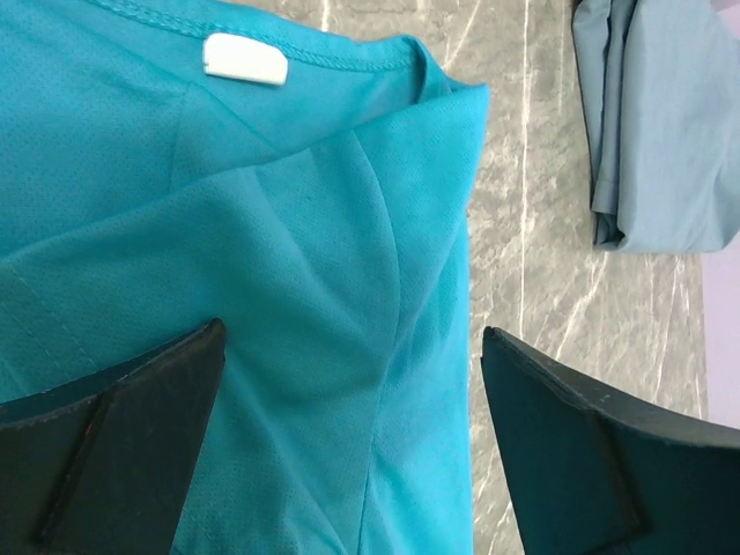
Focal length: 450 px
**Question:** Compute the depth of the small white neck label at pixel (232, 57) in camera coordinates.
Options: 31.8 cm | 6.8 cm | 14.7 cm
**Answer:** 14.7 cm

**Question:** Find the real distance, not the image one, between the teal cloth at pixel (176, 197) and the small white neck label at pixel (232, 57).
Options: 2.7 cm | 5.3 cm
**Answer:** 5.3 cm

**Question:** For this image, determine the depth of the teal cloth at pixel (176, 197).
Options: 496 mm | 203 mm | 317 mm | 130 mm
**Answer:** 130 mm

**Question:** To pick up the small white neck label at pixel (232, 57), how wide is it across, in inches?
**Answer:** 0.5 in

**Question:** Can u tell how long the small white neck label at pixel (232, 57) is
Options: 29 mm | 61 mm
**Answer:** 29 mm

